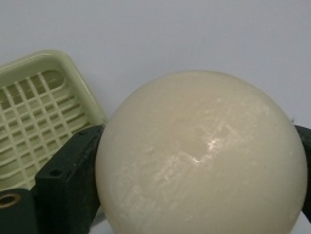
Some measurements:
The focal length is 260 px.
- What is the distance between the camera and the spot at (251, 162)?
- 2.6 inches
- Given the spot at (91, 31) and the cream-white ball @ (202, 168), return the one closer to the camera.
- the cream-white ball @ (202, 168)
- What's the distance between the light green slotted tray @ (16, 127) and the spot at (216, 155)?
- 6.4 inches
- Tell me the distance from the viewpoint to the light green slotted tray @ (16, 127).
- 7.2 inches
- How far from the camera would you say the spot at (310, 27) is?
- 10.3 inches
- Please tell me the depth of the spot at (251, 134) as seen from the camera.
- 2.7 inches
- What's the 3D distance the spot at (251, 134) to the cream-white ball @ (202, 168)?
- 0.7 inches
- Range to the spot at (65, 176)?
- 2.6 inches
